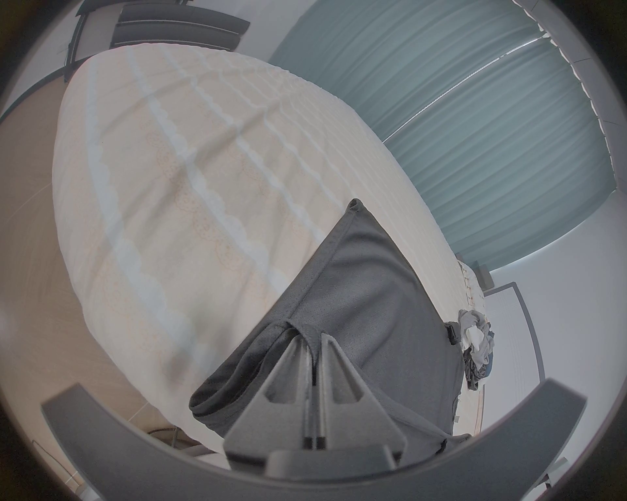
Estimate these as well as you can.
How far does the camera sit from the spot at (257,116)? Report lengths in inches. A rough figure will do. 8 inches
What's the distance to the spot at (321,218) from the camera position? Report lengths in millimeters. 204 millimeters
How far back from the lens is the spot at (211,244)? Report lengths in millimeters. 113 millimeters
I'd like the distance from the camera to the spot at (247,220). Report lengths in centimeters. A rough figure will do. 14 centimeters
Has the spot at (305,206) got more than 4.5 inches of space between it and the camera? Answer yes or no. Yes
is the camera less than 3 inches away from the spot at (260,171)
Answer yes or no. No
